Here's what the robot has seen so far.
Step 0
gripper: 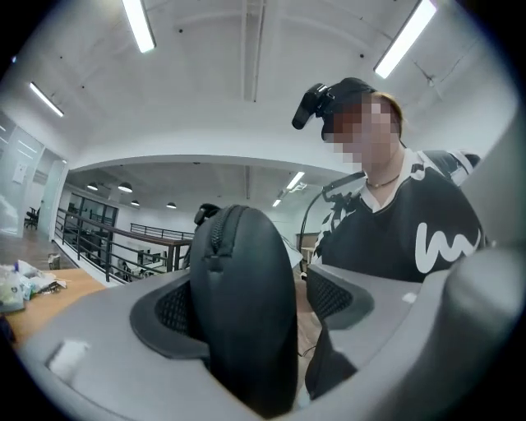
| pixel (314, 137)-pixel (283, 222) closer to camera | pixel (314, 137) |
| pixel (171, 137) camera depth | 1.5 m |
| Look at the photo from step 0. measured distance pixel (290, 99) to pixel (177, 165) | 4.1 m |
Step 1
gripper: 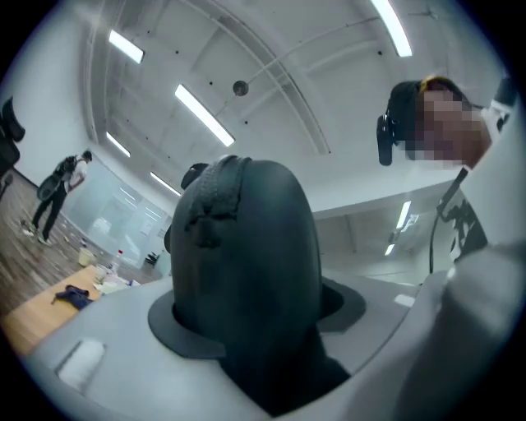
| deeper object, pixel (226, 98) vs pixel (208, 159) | pixel (208, 159) |
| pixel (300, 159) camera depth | 2.6 m |
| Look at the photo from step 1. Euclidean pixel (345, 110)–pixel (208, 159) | 3.5 m |
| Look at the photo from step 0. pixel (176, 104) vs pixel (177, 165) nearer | pixel (176, 104) |
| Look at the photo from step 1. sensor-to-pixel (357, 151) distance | 1.6 m |
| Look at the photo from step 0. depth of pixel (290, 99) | 1.8 m |
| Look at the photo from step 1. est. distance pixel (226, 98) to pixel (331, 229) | 4.8 m |
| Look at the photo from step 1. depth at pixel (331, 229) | 4.0 m |
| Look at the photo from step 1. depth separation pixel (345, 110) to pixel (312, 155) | 1.0 m |
